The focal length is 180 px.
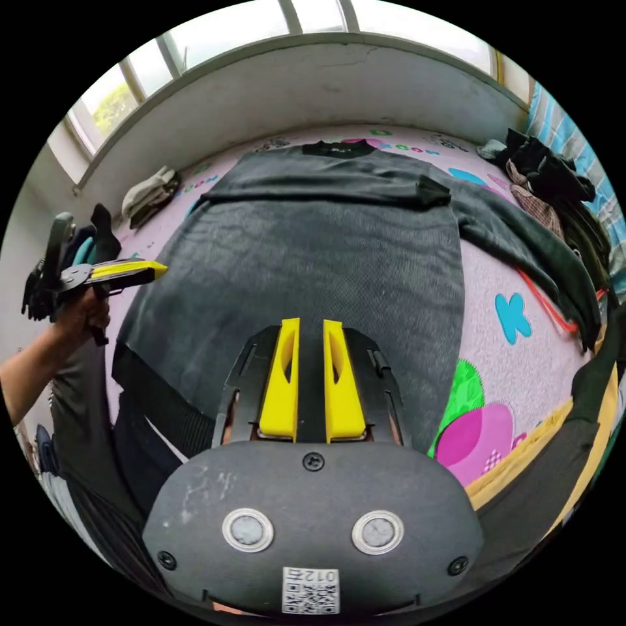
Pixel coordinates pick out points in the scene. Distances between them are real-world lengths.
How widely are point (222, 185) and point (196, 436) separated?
0.521m

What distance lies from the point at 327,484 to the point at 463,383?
22.8 cm

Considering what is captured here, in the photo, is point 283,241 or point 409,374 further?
point 283,241

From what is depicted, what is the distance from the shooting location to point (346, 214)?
27.1 cm

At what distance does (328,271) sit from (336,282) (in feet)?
0.068

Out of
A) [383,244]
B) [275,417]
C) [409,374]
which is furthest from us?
[383,244]

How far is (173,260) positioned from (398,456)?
0.440 metres

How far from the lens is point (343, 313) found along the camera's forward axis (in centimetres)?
21.5

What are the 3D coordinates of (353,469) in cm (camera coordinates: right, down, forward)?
(1.1, 4.3, 4.1)

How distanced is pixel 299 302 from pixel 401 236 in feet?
0.600

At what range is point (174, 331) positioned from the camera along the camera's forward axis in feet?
0.795

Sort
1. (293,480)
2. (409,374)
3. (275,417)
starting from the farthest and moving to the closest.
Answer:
(409,374)
(275,417)
(293,480)

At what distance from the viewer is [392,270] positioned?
22.8 centimetres

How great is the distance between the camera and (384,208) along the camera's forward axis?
0.260m

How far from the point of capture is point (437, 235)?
226 mm

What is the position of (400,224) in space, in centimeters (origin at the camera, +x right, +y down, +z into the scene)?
(13.5, -14.9, 24.8)

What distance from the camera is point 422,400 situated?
0.167 meters

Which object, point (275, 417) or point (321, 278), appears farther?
point (321, 278)

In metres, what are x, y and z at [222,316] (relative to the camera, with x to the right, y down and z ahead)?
(-0.130, -0.004, 0.239)

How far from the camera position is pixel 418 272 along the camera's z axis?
21.9cm

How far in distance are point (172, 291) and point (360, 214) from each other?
35.2 centimetres

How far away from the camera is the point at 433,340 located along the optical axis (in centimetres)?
18.7

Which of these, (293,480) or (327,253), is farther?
(327,253)
